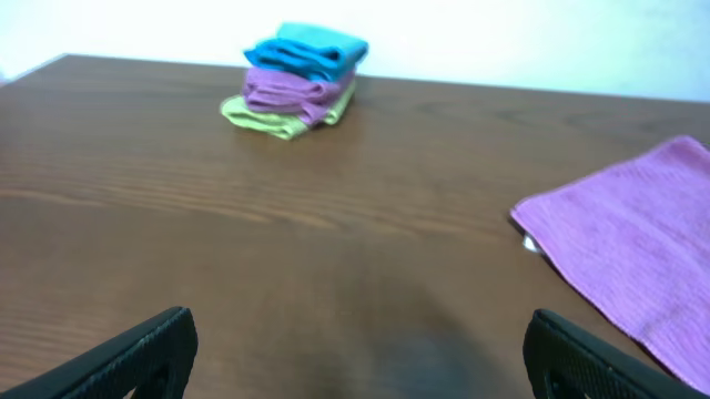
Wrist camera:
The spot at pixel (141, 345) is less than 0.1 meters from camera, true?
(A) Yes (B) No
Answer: (A)
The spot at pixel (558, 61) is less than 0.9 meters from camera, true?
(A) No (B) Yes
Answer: (B)
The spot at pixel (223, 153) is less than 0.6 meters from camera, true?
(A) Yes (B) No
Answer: (A)
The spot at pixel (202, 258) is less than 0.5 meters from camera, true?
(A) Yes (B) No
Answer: (A)
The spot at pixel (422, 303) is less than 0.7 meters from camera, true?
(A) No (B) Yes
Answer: (B)
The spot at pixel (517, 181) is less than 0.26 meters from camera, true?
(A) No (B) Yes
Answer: (A)
